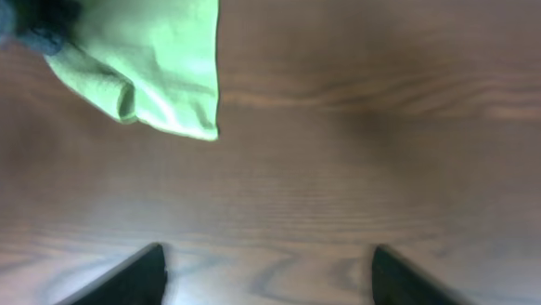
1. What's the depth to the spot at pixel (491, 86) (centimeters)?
41.1 centimeters
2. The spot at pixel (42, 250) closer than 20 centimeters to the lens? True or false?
false
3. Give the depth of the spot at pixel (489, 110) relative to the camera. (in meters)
0.404 meters
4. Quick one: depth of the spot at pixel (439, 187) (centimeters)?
37.8 centimeters
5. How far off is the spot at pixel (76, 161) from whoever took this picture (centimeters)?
34.4 centimeters
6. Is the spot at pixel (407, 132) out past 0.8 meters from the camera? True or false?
false
